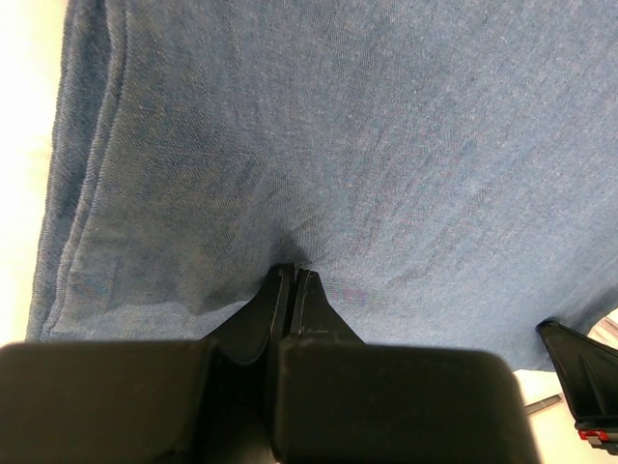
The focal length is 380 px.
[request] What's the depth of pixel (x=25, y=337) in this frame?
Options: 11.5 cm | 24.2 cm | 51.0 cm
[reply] 11.5 cm
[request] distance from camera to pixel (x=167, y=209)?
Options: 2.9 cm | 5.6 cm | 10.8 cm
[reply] 10.8 cm
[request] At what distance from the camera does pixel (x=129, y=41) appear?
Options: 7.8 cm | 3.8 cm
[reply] 7.8 cm
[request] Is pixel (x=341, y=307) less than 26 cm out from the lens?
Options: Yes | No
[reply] Yes
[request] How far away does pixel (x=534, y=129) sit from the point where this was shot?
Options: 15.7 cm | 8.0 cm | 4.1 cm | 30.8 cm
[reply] 15.7 cm
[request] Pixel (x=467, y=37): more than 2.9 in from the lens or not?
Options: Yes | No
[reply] Yes
